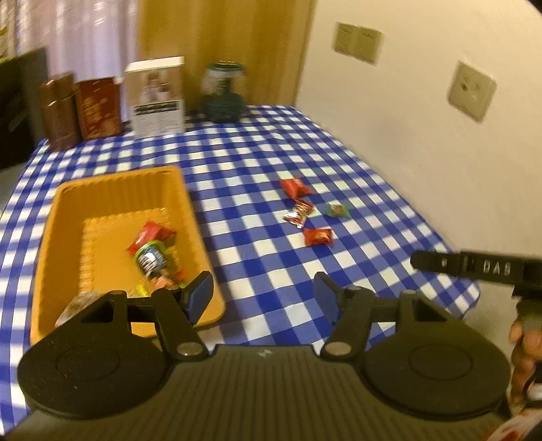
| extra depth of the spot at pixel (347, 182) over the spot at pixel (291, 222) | 4 in |
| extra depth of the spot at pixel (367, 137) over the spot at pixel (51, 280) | 14 in |
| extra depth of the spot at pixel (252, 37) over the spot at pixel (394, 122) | 5 in |
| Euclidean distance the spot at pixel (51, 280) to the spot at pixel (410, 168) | 26 in |
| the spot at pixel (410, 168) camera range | 19 in |
